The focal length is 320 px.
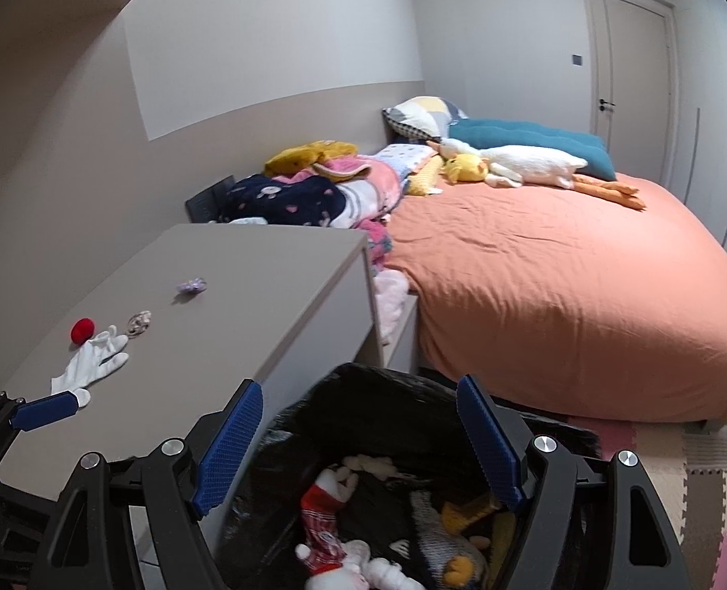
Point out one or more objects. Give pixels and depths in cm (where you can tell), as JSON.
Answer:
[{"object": "white goose plush", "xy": [523, 166], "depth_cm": 127.2}, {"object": "purple scrunchie", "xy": [191, 286], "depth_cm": 38.3}, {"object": "yellow duck plush", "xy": [467, 168], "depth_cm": 131.1}, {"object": "white glove", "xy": [89, 361]}, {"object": "red ball", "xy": [82, 330]}, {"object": "orange bed", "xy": [564, 273], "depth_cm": 77.7}]

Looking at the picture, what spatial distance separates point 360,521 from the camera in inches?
14.70

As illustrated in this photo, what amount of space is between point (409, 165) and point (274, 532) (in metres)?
1.399

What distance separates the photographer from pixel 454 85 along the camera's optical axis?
7.409ft

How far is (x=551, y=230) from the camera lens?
95.0 cm

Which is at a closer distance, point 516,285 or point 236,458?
point 236,458

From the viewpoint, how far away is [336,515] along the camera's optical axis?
0.381 m

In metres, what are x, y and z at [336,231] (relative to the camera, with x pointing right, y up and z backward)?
(-0.040, 0.096, -0.471)

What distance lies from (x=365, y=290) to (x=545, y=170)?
126.8cm

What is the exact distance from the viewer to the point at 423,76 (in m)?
2.304

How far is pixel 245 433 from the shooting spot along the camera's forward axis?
9.6 cm

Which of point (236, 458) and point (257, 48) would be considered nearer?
point (236, 458)

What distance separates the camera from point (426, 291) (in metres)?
0.828

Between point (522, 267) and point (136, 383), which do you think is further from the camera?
point (522, 267)

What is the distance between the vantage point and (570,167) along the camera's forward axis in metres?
1.198

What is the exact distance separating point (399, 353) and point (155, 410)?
603mm

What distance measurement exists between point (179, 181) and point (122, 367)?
511 mm

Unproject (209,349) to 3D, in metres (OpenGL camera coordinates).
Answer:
(-0.163, -0.058, -0.303)
